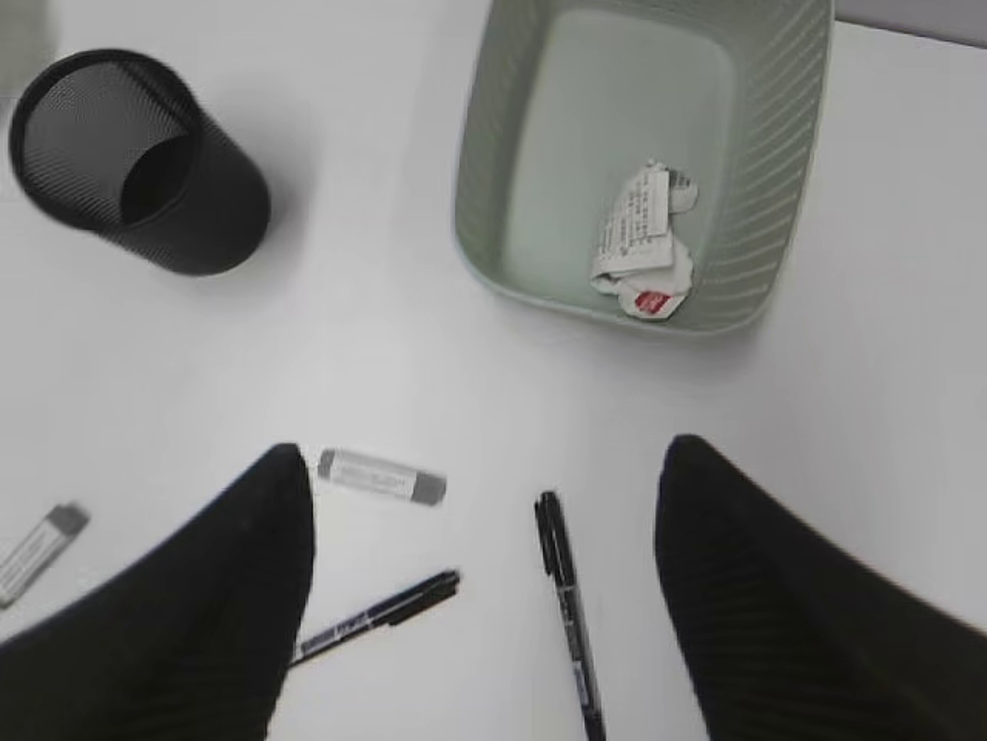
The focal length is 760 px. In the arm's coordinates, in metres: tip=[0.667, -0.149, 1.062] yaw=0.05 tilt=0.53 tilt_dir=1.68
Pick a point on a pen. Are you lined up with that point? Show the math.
Pen: at (557, 554)
Going straight down, the gripper lands at: (497, 446)
Offset right in the image ≈ 0.030 m
Offset up in the image ≈ -0.056 m
Image right, in the arm's axes = (cos(yaw), sin(yaw)) = (cos(0.05), sin(0.05)) = (0.999, 0.050)
Image up, in the arm's axes = (-sin(yaw), cos(yaw)) = (-0.050, 0.999)
Move = offset right × image right + offset up × image up = 0.030 × (0.999, 0.050) + (-0.056) × (-0.050, 0.999) = (0.033, -0.054) m
New position = tip + move = (0.667, -0.149) + (0.033, -0.054) = (0.700, -0.203) m
Length of the move = √(0.033² + (-0.054)²) = 0.063 m
Lined up (within 0.02 m)? 0.063 ≥ 0.02, so no
